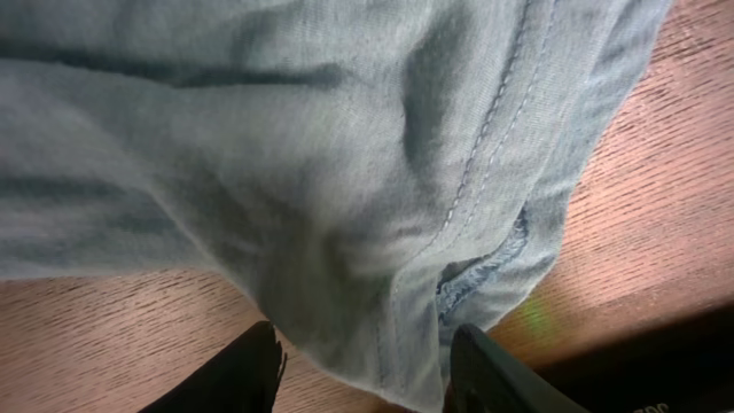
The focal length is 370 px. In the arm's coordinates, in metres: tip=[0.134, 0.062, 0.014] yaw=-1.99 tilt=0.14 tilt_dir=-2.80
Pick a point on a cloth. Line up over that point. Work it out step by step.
Cloth: pixel (327, 148)
Going straight down, the gripper lands at: (360, 316)
Offset right in the image: about -0.007 m
Offset up in the image: about 0.046 m
Image right, in the arm's axes = (cos(yaw), sin(yaw)) = (cos(-1.99), sin(-1.99)) = (-0.407, -0.913)
Image up, in the arm's axes = (-sin(yaw), cos(yaw)) = (0.913, -0.407)
Move = offset right * image right + offset up * image up = -0.007 * (-0.407, -0.913) + 0.046 * (0.913, -0.407) = (0.045, -0.012) m
Goal = tip + move = (0.134, 0.062) + (0.045, -0.012) = (0.179, 0.050) m
Length of the move = sqrt(0.045^2 + (-0.012)^2) = 0.047 m
Lined up before moving (within 0.02 m)? 0.047 >= 0.02, so no
